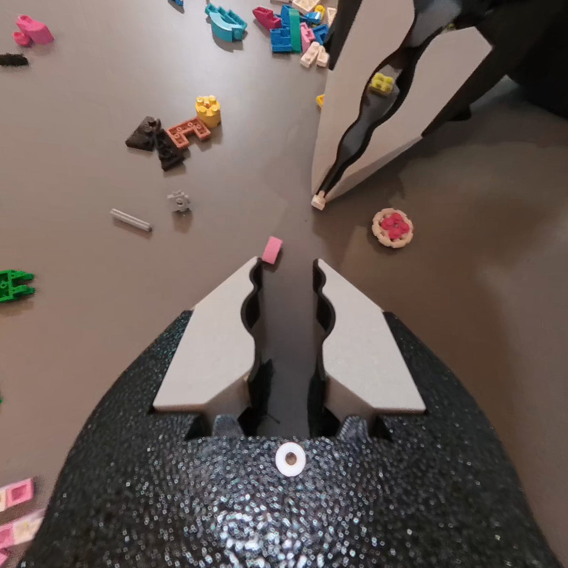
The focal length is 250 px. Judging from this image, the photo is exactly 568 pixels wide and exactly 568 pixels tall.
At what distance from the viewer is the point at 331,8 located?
0.216 meters

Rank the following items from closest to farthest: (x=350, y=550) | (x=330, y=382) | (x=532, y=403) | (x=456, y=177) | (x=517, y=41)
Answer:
1. (x=350, y=550)
2. (x=330, y=382)
3. (x=517, y=41)
4. (x=532, y=403)
5. (x=456, y=177)

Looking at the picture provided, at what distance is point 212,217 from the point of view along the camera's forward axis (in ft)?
0.522

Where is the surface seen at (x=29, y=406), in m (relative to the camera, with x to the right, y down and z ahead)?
(-0.123, 0.059, 0.122)

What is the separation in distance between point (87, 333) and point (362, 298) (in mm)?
141

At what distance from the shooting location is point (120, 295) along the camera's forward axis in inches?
5.52

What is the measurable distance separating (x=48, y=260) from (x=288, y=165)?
155 mm

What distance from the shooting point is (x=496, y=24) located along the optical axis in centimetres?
11.0

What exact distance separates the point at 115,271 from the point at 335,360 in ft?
0.439

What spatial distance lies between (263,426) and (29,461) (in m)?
0.108

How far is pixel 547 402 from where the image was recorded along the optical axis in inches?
6.17

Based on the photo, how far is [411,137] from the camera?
135mm

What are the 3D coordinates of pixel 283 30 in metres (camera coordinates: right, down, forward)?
(0.000, -0.202, 0.201)

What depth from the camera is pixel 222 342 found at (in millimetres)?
81

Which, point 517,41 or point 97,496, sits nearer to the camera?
point 97,496

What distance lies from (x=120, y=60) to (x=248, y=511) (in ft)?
0.863

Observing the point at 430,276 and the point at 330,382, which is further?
the point at 430,276

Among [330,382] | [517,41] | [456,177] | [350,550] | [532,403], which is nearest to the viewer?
[350,550]

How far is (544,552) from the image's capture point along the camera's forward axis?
0.134 ft

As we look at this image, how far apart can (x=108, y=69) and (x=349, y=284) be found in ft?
0.728

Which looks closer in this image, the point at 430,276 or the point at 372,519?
the point at 372,519

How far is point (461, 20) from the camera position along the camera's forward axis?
117 mm

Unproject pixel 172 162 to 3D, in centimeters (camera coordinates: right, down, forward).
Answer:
(-7.1, -7.7, 16.0)
